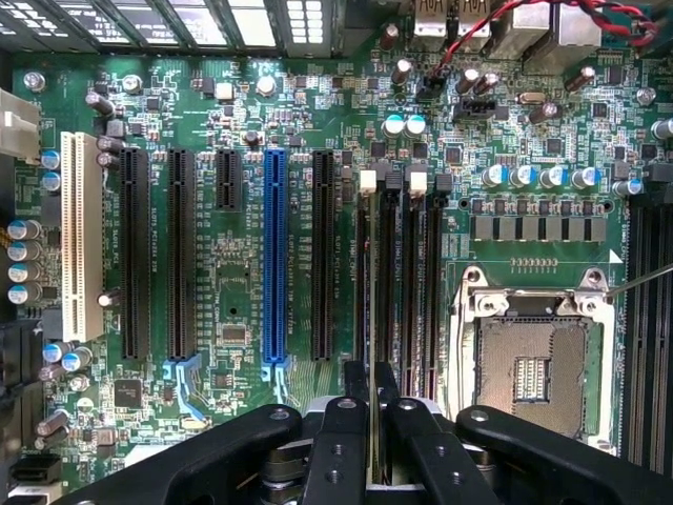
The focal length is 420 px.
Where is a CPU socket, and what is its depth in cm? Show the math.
Pixel: (532, 368)
Endpoints: (449, 357), (613, 360)
Apparent size = √((613 - 449)² + (360 - 357)²) = 164 px
Real size ≈ 7.7 cm
Distance = focal length · real size / apparent size = 420 · 7.7 / 164 = 19.7 cm
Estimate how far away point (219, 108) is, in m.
0.182
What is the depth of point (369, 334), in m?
0.182
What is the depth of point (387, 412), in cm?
11.2
